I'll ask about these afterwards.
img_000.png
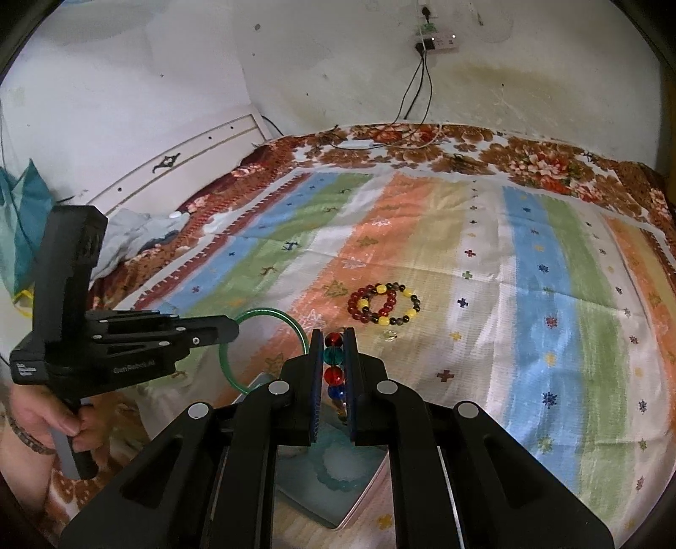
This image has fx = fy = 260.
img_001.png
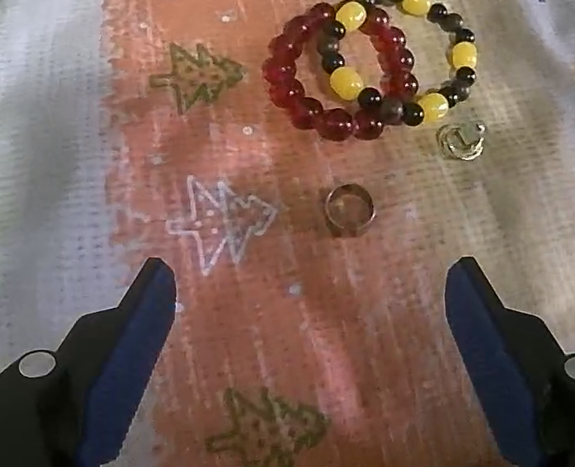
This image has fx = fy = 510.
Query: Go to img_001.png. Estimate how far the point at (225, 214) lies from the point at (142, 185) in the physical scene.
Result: The real-world distance between the point at (142, 185) and the point at (225, 214) is approximately 3.6 centimeters.
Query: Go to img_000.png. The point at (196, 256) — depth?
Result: In camera coordinates, the point at (196, 256) has a depth of 57.7 centimeters.
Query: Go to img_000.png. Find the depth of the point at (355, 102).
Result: The range from the camera to the point at (355, 102) is 97.1 centimeters.
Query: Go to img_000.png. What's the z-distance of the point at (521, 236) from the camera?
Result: The point at (521, 236) sits 41.2 centimeters from the camera.
